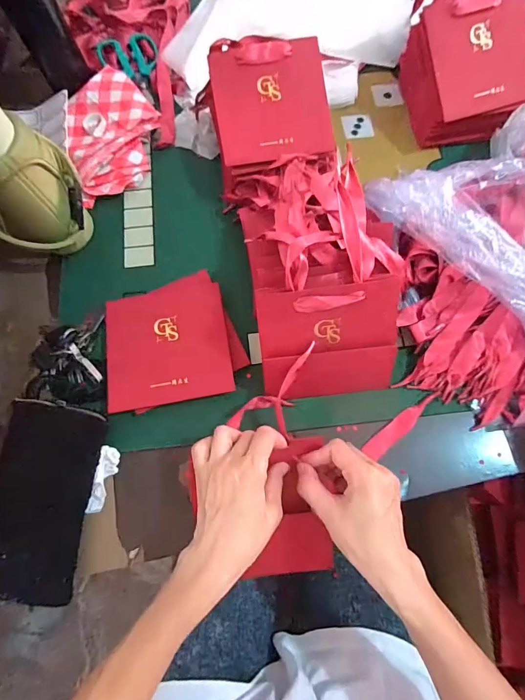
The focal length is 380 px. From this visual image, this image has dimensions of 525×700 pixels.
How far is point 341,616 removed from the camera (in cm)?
46.1

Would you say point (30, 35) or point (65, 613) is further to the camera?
point (65, 613)

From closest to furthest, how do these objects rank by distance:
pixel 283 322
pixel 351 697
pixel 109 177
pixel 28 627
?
pixel 283 322 < pixel 351 697 < pixel 109 177 < pixel 28 627

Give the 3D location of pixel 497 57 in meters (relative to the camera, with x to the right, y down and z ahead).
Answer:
(0.306, -0.380, 0.489)

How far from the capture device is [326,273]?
1.198 ft

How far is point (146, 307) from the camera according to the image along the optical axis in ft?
1.503

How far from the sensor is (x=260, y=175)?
47.0cm

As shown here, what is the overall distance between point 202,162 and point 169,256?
15.5cm

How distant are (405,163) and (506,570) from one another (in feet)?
2.415

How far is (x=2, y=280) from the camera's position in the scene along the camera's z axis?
485 mm

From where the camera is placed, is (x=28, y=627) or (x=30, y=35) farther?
(x=28, y=627)

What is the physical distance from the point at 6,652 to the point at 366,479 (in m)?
0.914

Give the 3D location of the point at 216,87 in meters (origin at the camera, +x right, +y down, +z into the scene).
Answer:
(-0.057, -0.324, 0.464)

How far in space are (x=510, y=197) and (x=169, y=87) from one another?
1.620 feet

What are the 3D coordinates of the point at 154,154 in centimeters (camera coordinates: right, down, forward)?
(-15.5, -28.0, 53.7)

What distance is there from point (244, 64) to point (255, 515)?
1.668 feet

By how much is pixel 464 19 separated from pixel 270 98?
0.271m

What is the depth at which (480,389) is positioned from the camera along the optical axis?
417 millimetres

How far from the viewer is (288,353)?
39.0cm

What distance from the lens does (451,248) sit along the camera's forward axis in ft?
1.286

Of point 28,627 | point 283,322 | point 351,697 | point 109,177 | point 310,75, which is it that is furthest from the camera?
point 28,627

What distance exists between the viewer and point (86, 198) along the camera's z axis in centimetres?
51.3

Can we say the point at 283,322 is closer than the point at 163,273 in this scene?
Yes
